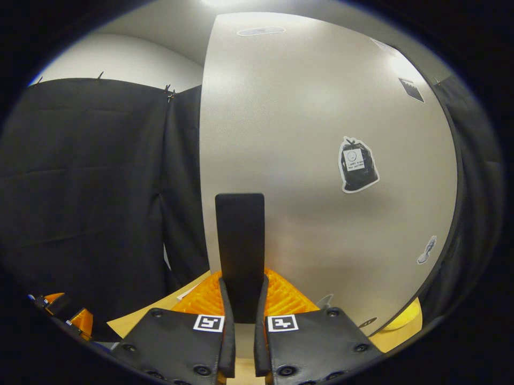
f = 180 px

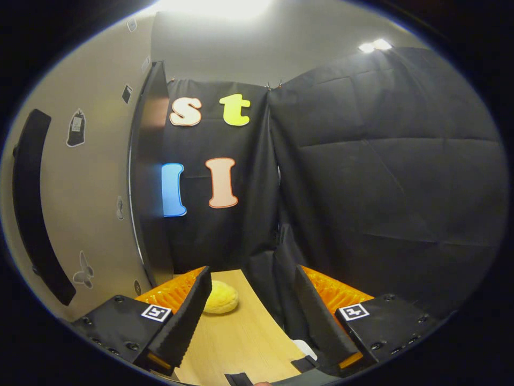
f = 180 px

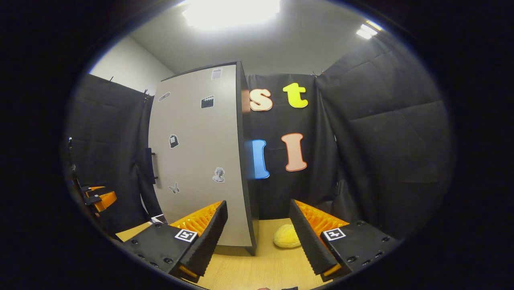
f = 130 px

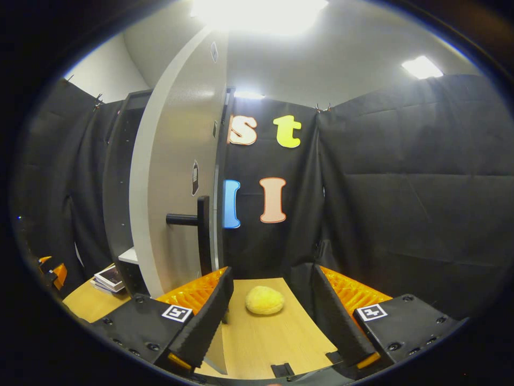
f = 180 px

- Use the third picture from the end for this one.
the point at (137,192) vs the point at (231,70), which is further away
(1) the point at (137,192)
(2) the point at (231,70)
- 2
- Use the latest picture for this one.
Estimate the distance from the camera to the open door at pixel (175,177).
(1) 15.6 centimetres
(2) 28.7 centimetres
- 1
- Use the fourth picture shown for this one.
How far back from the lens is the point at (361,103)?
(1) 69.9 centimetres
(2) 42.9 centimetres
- 1
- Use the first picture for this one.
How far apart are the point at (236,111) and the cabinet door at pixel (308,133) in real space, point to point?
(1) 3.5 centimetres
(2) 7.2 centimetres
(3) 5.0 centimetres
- 2
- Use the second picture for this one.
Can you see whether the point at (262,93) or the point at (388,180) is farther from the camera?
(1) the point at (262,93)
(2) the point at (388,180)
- 1
